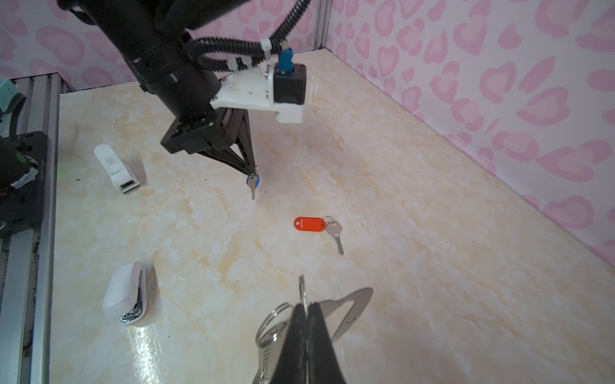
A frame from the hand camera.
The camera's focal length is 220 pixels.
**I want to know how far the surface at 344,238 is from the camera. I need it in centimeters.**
about 33.0 cm

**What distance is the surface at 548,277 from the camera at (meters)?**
about 0.325 m

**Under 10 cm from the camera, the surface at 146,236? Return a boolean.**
false

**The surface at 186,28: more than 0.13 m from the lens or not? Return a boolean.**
true

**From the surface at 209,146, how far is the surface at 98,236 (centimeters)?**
about 23.4 cm

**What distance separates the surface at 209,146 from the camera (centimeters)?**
about 20.9 cm

